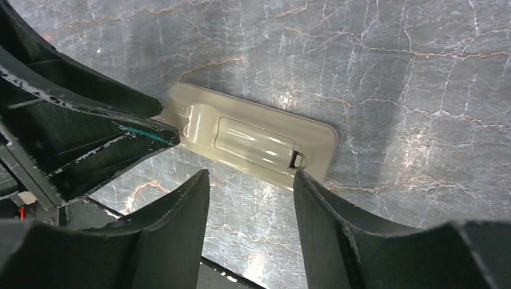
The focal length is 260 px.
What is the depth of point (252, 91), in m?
0.192
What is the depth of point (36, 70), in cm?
17.0
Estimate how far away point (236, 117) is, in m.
0.177
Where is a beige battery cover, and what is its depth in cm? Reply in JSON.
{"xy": [270, 142], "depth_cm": 16.9}
